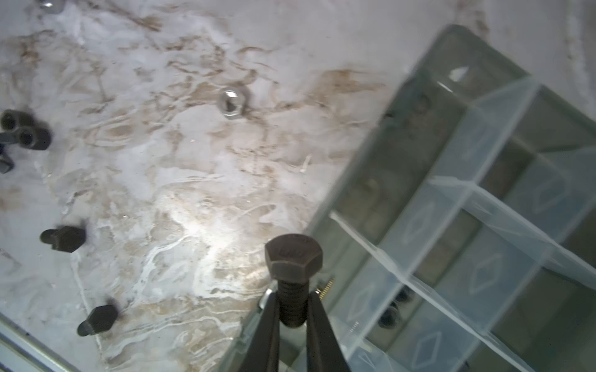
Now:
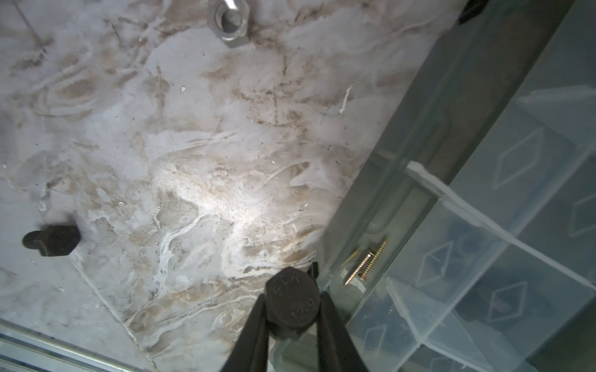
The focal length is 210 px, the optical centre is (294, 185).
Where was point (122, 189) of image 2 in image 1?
[129, 205]
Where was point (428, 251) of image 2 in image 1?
[360, 292]
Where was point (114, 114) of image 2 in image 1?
[140, 150]
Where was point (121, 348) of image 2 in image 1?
[84, 355]
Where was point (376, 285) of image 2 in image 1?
hidden
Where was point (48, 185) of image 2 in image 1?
[75, 194]
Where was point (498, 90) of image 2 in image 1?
[416, 171]
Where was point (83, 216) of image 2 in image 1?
[93, 223]
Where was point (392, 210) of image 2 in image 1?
[339, 254]
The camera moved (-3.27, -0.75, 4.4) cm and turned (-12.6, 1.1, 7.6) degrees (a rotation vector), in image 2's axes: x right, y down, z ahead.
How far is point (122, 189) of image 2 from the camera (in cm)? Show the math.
Same point in image 1: (129, 205)
Lens distortion: small
With the camera's turn undone = (129, 205) rotated by (12.6, -1.1, -7.6) degrees = (125, 181)
Shift in y = 181 - 189 = -8 px, too small to triangulate
Depth by eye: about 16.4 cm
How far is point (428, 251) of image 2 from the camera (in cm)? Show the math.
Same point in image 1: (360, 292)
Lens distortion: small, but non-square pixels can throw off triangulation
Depth by eye: about 14.5 cm
